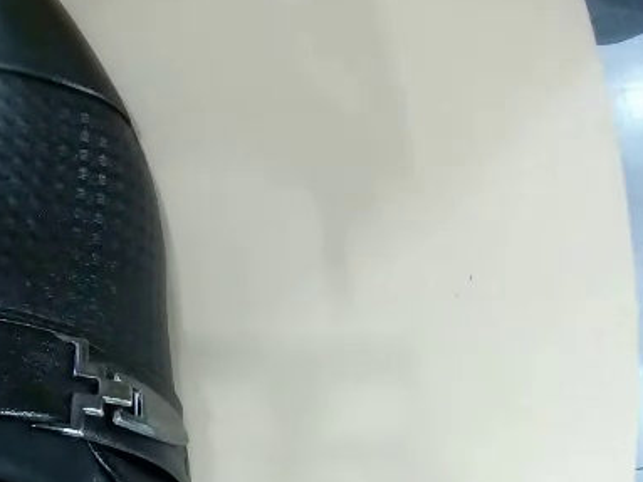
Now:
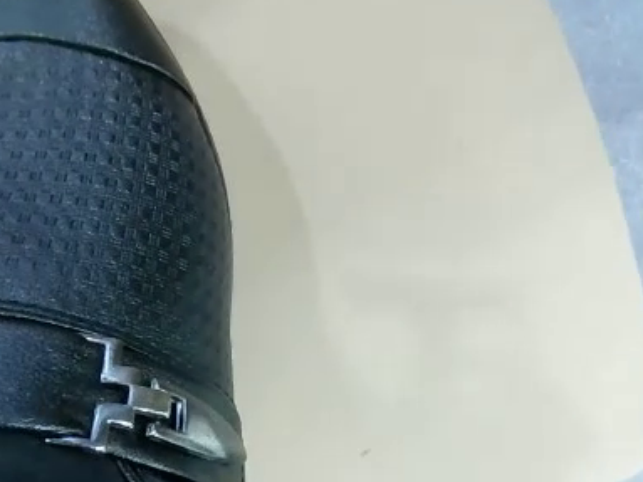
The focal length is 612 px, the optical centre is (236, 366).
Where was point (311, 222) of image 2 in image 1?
[250, 349]
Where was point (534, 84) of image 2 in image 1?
[581, 215]
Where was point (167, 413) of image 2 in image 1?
on the gripper
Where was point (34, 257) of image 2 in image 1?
moved
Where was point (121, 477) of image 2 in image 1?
on the gripper
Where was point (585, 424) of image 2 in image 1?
out of view
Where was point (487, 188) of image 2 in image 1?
[495, 342]
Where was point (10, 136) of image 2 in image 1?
moved
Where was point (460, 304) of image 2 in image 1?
out of view
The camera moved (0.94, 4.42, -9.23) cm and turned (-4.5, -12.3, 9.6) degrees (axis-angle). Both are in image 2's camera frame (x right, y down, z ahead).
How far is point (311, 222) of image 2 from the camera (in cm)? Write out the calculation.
Match in image 1: (250, 349)
Lens distortion: small
With the camera's turn undone = (250, 349) rotated by (4.5, 12.3, -9.6) degrees = (377, 286)
Shift in x = 377 - 311 = 66 px
Pixels from centre = 377 - 236 = 141 px
Depth = (focal length * move right - pixels from centre * move ahead) / shift = (612 * 0.94 - 141 * (-9.23)) / 66 = (575.28 - (-1301.43)) / 66 = 1876.71 / 66 = 28.4 cm
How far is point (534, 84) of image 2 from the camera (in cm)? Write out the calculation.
Match in image 1: (581, 215)
Lens distortion: too large to triangulate
Depth by eye: about 25.8 cm
